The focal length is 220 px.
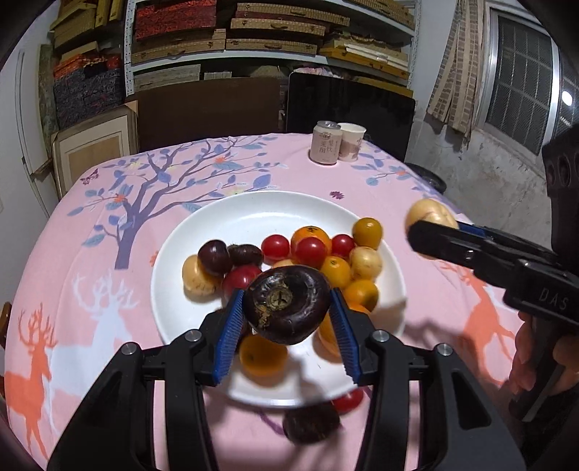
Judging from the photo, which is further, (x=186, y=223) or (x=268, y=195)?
(x=268, y=195)

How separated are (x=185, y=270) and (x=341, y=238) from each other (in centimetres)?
16.9

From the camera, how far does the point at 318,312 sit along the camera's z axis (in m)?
0.105

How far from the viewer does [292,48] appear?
93.1cm

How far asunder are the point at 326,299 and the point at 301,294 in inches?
0.57

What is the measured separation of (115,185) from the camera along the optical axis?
35.3 centimetres

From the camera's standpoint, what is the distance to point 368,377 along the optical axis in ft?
0.201

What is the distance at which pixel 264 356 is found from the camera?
0.142m

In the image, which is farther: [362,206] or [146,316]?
[362,206]

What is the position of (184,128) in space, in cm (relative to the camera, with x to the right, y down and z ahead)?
(-56.5, -61.6, 104.2)

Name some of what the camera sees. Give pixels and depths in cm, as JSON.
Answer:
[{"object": "white plate", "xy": [253, 213], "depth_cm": 29.1}]

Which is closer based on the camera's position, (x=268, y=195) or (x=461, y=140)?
(x=268, y=195)

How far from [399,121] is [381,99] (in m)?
0.261

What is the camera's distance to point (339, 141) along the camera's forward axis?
0.450 metres

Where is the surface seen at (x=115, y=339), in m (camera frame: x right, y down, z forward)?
(-0.171, 0.101, 0.157)

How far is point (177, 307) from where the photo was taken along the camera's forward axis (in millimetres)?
183

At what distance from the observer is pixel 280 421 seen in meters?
0.134

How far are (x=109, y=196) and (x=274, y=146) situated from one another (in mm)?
397
